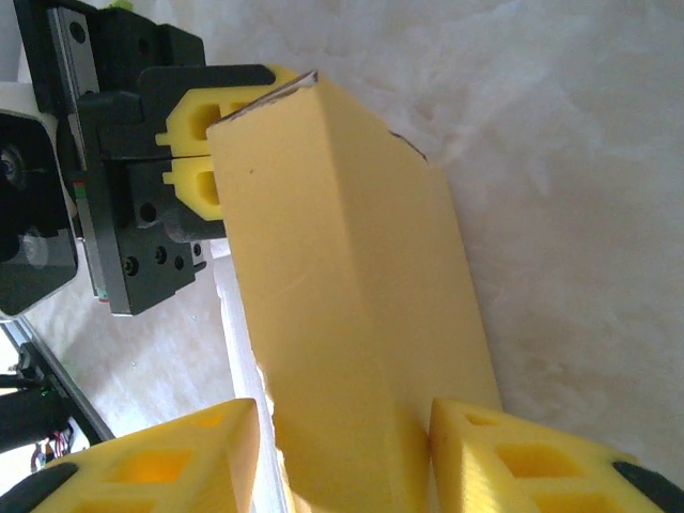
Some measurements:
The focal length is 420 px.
Could you figure out which of the paper box at pixel (x=342, y=267) and the spot at pixel (x=121, y=408) is farther away?
the spot at pixel (x=121, y=408)

Which is the far one, the spot at pixel (x=95, y=142) or the spot at pixel (x=234, y=312)?
the spot at pixel (x=234, y=312)

Can you tell how far the spot at pixel (x=156, y=456) is from the camera (inches)? Round it. Spell it out.
three inches

From this vantage point, how far off is the spot at pixel (x=398, y=390) (inches)? Round it. Spell it out.
three inches

